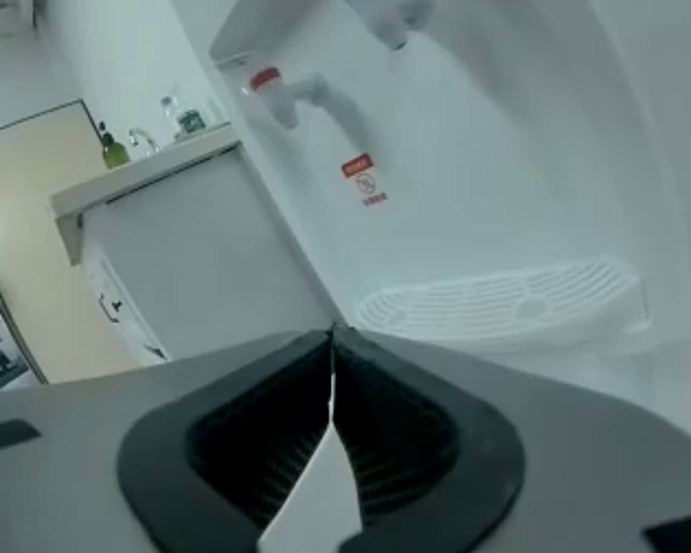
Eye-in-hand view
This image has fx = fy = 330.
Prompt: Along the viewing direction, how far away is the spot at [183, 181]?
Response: 668 mm

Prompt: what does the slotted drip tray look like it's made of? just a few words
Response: white plastic

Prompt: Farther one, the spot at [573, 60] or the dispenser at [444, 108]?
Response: The dispenser at [444, 108]

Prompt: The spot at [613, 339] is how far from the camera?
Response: 183 mm

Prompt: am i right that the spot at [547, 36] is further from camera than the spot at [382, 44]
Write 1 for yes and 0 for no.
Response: 0

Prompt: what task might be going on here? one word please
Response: dispensing

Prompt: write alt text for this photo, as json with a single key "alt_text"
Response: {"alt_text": "tilted gripper view of a white water dispenser with a red-topped tap and a drip tray, next to a counter with bottles on it"}

